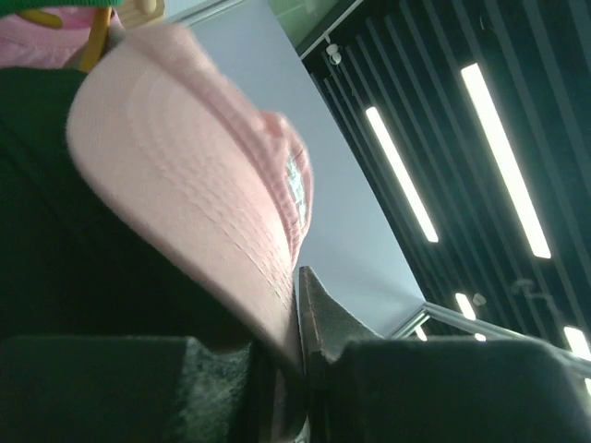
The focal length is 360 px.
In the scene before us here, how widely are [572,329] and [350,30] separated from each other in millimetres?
2656

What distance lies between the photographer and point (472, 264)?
2.991 meters

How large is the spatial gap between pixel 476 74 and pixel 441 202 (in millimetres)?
1151

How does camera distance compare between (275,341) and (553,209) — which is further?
(553,209)

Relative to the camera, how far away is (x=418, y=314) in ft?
3.796

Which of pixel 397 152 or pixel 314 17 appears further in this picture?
pixel 397 152

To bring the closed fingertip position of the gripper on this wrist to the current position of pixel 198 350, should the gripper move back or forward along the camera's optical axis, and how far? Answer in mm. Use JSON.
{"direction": "back", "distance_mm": 110}

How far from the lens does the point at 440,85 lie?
2193mm

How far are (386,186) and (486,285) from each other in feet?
3.934

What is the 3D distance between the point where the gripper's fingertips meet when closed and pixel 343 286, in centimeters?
91.1

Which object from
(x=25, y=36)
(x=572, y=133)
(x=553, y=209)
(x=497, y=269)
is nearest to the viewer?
(x=25, y=36)

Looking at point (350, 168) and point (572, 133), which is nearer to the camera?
point (350, 168)

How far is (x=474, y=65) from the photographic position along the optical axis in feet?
6.296

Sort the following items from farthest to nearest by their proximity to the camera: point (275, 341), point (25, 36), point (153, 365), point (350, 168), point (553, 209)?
point (553, 209)
point (350, 168)
point (25, 36)
point (275, 341)
point (153, 365)

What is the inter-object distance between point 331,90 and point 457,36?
126.2cm

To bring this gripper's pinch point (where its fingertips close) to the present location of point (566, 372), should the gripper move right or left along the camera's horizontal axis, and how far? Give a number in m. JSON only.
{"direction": "right", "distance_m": 0.028}

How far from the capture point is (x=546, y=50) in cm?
160.3

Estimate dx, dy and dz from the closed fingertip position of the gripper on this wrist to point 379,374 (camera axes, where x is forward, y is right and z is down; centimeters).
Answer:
(-11.6, 1.1, -0.5)

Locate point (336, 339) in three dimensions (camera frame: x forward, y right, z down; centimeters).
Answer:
(7.5, 0.8, 2.4)

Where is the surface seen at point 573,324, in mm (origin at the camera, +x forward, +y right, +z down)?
(2547, 1992, 706)

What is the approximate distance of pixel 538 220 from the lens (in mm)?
2202

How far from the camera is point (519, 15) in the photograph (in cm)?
163.8

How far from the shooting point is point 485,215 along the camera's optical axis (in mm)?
2590

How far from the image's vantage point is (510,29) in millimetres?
1652

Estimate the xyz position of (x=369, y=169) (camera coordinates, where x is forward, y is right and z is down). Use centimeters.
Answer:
(330.2, 66.6, -52.6)

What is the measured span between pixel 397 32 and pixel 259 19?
1588 millimetres

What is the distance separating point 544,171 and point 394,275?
58.17 inches
